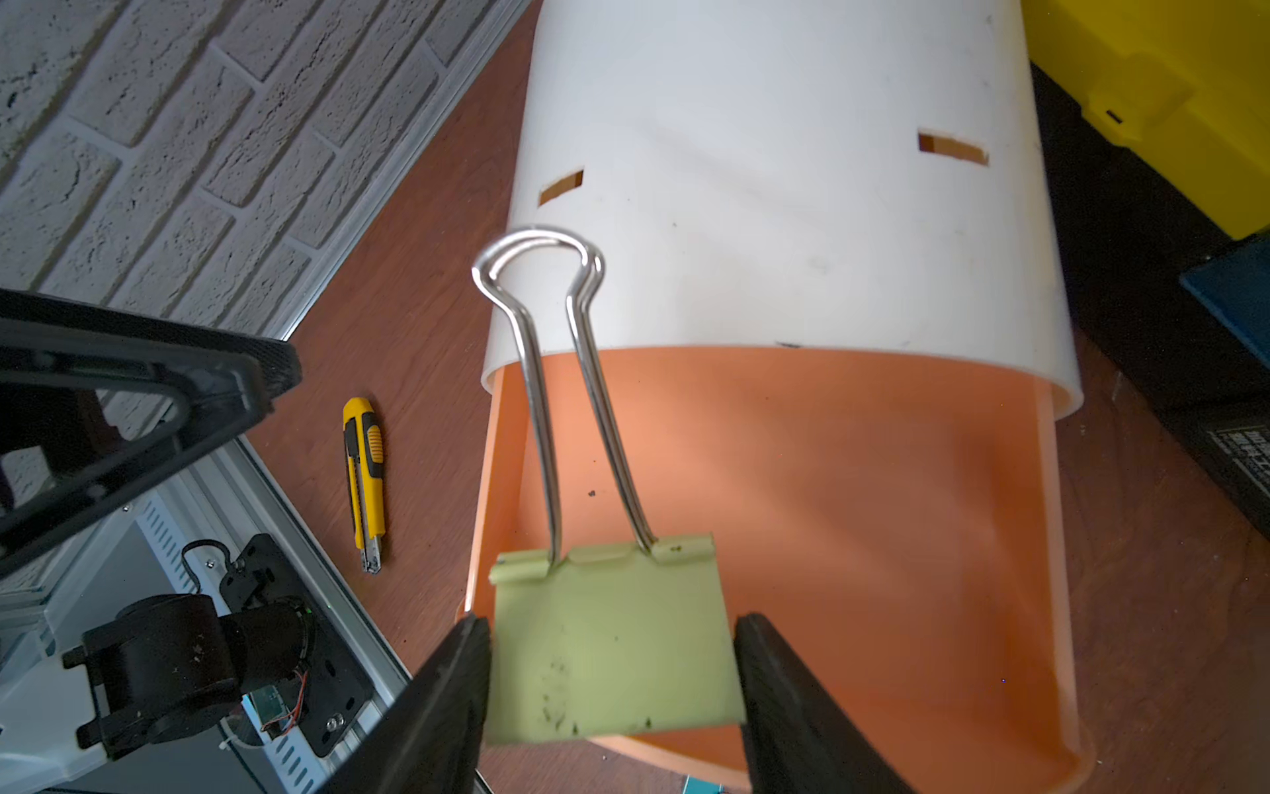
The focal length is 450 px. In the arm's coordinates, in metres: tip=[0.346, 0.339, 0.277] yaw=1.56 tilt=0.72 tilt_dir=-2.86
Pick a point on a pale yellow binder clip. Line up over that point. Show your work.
Pale yellow binder clip: pixel (609, 646)
Going straight down, the gripper lands at: (618, 644)
Gap right in the picture ≈ 0.001 m
Gap up in the picture ≈ 0.003 m
Picture right, in the arm's axes = (cos(yaw), sin(yaw)) = (cos(1.56), sin(1.56)) = (0.011, 1.000)
Picture up, in the arm's axes = (-sin(yaw), cos(yaw)) = (-1.000, 0.011)
Move = gap right · picture right + gap up · picture up = 0.001 · (0.011, 1.000) + 0.003 · (-1.000, 0.011) = (-0.003, 0.001) m
Goal = tip + move = (0.346, 0.339) + (-0.003, 0.001) = (0.343, 0.340) m
Distance to move = √((-0.003)² + 0.001²) = 0.003 m
Lined up before the move (within 0.02 m)? 0.003 < 0.02, so yes
